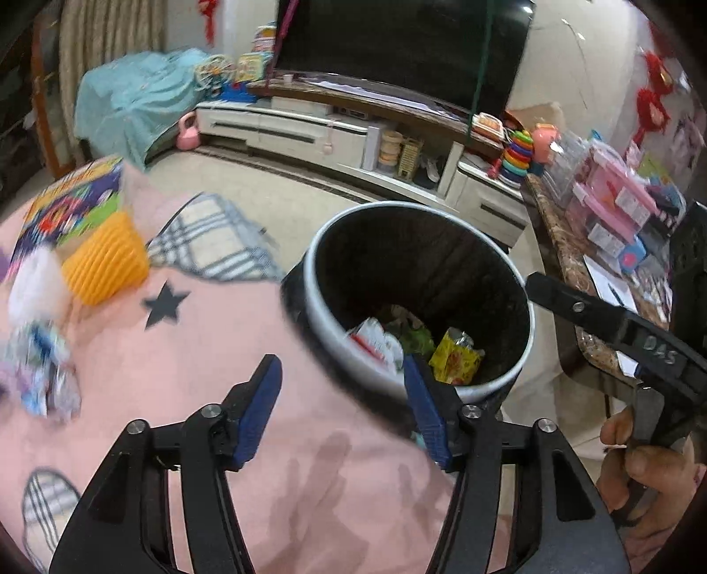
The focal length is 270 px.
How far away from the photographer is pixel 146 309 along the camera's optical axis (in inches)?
7.09

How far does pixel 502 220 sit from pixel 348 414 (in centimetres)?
110.9

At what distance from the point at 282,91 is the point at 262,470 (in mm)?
1433

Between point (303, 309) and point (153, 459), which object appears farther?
point (303, 309)

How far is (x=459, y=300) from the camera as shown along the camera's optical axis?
0.29 metres

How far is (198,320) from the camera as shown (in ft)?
0.60

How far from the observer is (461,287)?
28.8 centimetres

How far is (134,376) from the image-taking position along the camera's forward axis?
14.6cm

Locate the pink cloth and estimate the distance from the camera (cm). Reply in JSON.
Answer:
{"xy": [212, 353], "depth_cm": 16.9}

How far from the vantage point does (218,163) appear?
4.360 ft

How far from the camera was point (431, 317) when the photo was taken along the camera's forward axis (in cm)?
33.1

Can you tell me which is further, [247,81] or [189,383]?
[247,81]

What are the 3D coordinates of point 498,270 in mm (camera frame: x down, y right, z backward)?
(-20, 160, -243)

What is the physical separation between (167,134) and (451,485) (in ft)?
6.37

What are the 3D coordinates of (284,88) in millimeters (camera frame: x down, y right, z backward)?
(-975, -270, -1035)

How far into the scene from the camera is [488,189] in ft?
3.01

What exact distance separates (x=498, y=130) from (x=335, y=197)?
0.79 metres

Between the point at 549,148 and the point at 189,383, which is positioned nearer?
the point at 189,383

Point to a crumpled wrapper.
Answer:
(40, 375)
